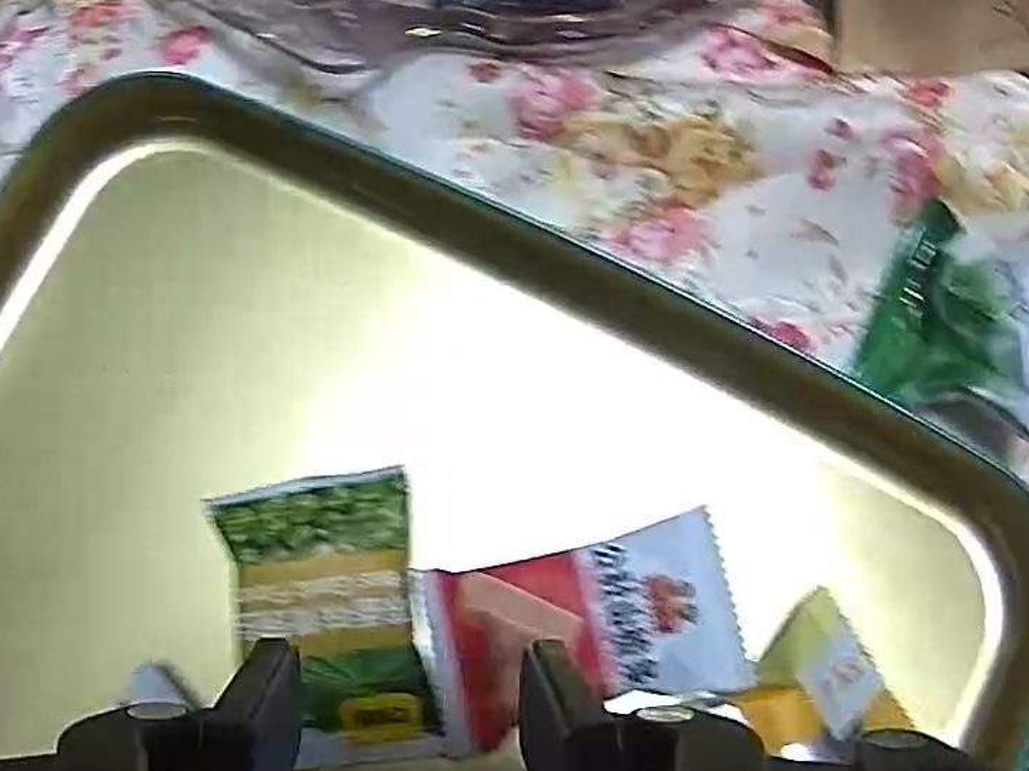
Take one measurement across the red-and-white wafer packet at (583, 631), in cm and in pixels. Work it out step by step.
Real span ≈ 7.3 cm
Edges: (436, 666), (729, 597)
Span in pixels = √((729 − 436)² + (666 − 597)²) = 301 px
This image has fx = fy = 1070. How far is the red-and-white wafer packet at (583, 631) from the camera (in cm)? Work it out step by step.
Distance from the camera = focal length × real span ÷ span in pixels = 1070 × 7.3 ÷ 301 = 26.0 cm
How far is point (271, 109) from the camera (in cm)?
27.4
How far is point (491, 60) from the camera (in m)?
0.275
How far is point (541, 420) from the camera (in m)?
0.267
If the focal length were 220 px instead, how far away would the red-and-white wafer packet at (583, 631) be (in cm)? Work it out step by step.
Distance from the camera = focal length × real span ÷ span in pixels = 220 × 7.3 ÷ 301 = 5.3 cm
